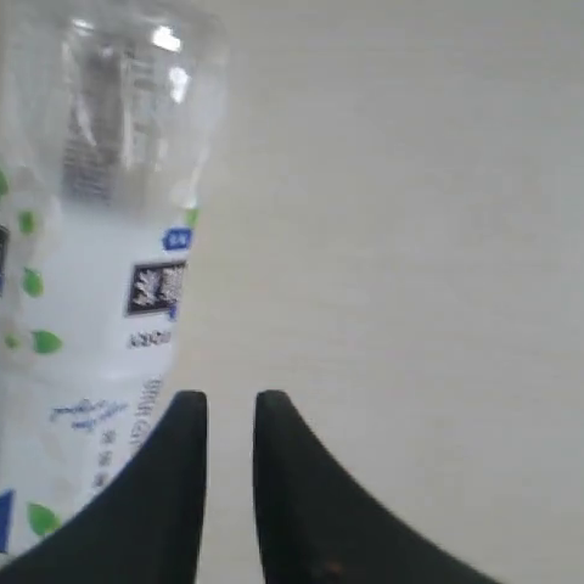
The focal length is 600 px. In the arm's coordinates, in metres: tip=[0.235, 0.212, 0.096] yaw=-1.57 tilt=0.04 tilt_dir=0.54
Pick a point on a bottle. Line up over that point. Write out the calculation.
Bottle: at (85, 303)
Spot straight below the gripper: (229, 260)
Offset right in the picture: about -0.039 m
Offset up in the picture: about 0.006 m (measured in the arm's xy plane; from this camera angle, the point appears below the landing spot)
Picture right, in the arm's axes = (cos(yaw), sin(yaw)) = (cos(-1.57), sin(-1.57)) = (0.001, -1.000)
Picture up, in the arm's axes = (-sin(yaw), cos(yaw)) = (1.000, 0.001)
Move = offset right * picture right + offset up * picture up = -0.039 * (0.001, -1.000) + 0.006 * (1.000, 0.001) = (0.006, 0.039) m
Goal = tip + move = (0.235, 0.212) + (0.006, 0.039) = (0.241, 0.251) m
Distance to move = sqrt(0.006^2 + 0.039^2) = 0.039 m
Already lined up (within 0.02 m)? 0.039 >= 0.02, so no
